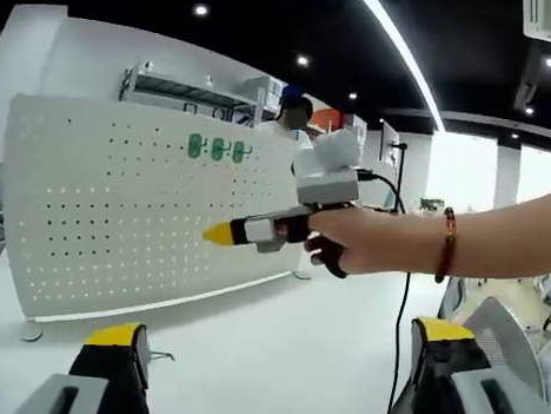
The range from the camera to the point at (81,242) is 0.308 meters.
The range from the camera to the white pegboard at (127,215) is 0.363 meters.
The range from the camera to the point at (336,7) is 2.057 meters.
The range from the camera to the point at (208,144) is 0.449 meters.
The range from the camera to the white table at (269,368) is 0.321 meters.
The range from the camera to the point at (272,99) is 3.018 meters.
